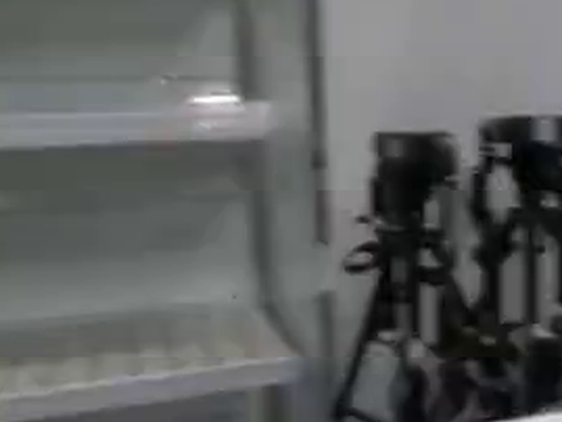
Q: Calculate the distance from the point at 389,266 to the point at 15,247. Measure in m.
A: About 0.66 metres
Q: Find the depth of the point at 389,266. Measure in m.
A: About 1.26 metres
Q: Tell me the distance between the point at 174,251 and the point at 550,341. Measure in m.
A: About 0.76 metres
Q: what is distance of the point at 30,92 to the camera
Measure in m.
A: About 1.32 metres
